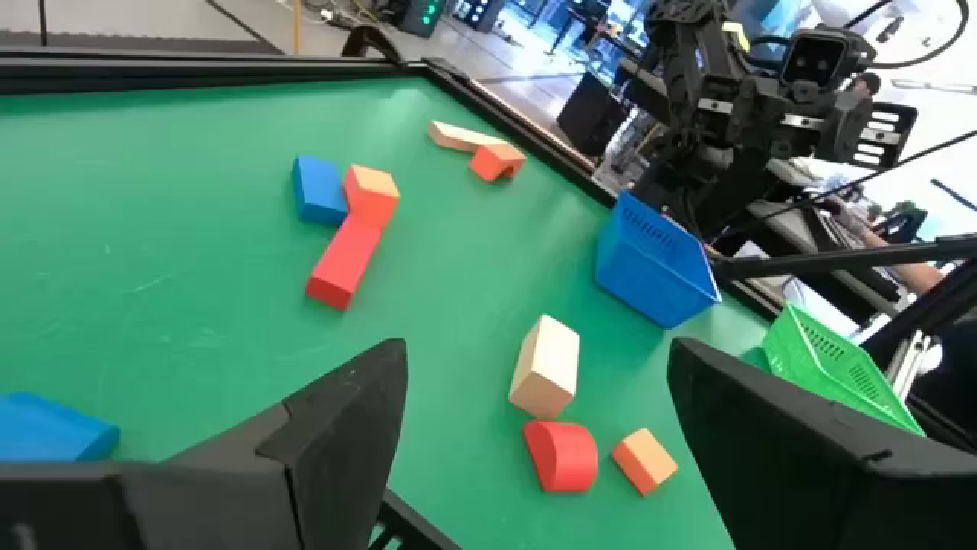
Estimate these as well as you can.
If this image were a map with north pointing down, which of the salmon-pink block located at x=371, y=191 or the small red block located at x=561, y=442 would lie further north? the small red block
To increase the gap between the blue bar block located at x=324, y=208 and the small red block located at x=561, y=442 by moving only the blue bar block located at x=324, y=208, do I sweep it right or left in the image? left
Sorting the small red block located at x=561, y=442 and the salmon-pink block located at x=371, y=191 by pixel x in ascending order, which comes first, the small red block located at x=561, y=442 or the salmon-pink block located at x=371, y=191? the salmon-pink block
